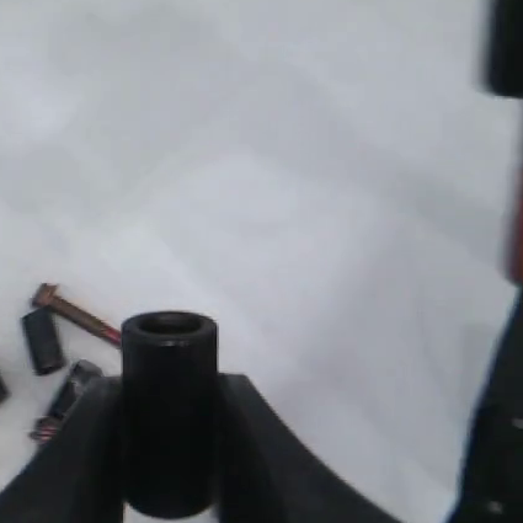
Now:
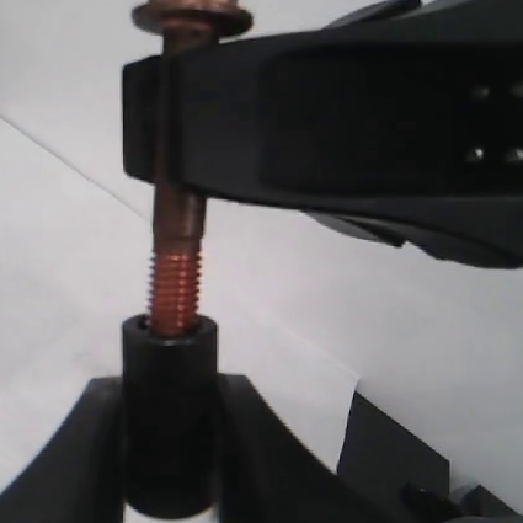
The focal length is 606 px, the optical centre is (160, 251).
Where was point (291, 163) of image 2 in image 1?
moved
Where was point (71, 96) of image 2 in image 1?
out of view
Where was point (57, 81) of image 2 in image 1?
out of view
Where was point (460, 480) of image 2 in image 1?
out of view
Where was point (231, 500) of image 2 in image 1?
on the gripper
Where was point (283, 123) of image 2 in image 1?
moved
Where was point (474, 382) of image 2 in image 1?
out of view
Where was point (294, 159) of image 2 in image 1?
moved
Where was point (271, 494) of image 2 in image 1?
on the gripper
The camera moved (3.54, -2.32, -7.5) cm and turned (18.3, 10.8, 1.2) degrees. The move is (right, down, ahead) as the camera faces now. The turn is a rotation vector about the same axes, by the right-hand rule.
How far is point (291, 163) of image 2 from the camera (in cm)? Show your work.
In image 1: it moved, so can't triangulate
Depth: about 9.5 cm
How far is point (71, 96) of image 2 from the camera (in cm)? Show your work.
In image 1: out of view, so can't triangulate
Depth: about 72.7 cm
